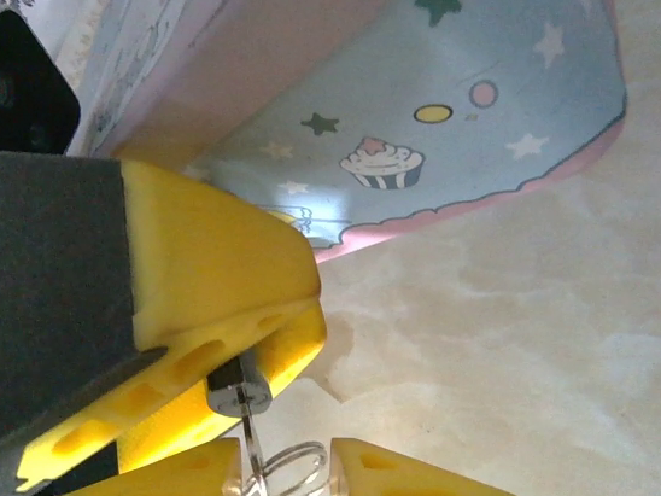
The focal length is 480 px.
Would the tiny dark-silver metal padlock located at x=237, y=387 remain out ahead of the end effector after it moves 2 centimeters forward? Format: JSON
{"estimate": false}

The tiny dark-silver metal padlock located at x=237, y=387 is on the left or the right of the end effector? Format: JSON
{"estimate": "left"}

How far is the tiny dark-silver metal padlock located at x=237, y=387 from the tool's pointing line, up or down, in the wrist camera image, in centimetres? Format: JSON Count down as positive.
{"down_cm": -1.0}

